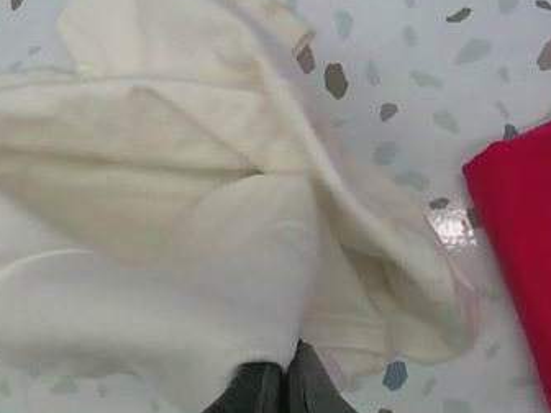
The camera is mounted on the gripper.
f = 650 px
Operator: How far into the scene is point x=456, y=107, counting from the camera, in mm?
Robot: 353 millimeters
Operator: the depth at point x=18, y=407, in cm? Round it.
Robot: 36 centimeters
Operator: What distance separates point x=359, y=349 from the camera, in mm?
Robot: 320 millimeters
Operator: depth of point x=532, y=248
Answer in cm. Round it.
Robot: 30 centimeters
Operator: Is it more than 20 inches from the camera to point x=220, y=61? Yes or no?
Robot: No
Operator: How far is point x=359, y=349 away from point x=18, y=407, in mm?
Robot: 199 millimeters
